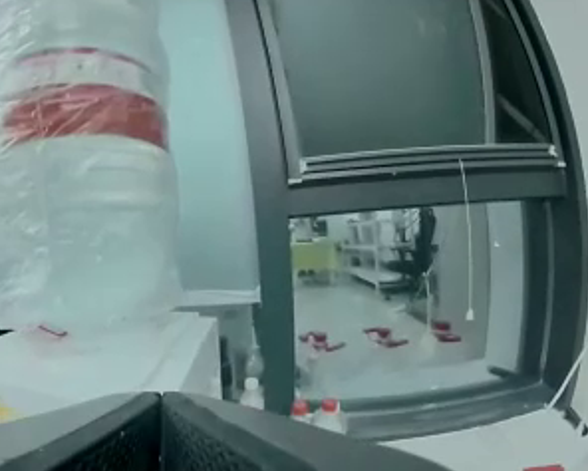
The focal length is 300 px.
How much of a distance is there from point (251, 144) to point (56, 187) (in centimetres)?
58.5

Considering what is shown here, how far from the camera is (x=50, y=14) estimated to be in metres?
0.19

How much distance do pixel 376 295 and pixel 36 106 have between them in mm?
959

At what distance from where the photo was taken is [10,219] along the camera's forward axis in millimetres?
179

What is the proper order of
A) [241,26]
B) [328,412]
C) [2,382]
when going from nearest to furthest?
[2,382] → [328,412] → [241,26]

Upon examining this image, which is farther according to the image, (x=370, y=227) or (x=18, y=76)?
(x=370, y=227)

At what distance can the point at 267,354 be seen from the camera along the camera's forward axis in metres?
0.74

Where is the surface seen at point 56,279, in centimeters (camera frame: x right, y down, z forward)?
(-19.3, 3.7, 19.4)

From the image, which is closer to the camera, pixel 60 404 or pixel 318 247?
pixel 60 404

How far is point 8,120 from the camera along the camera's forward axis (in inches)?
7.30

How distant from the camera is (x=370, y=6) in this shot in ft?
2.99

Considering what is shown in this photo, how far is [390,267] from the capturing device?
97.1cm

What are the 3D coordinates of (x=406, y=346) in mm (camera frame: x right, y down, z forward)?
(374, 343, 987)

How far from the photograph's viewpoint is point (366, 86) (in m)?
0.91

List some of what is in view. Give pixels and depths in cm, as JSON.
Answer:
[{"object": "bottle", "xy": [70, 167], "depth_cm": 20.7}]

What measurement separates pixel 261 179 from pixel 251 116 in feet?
0.55

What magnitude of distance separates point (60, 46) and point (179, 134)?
603 mm

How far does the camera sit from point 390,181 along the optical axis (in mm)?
797
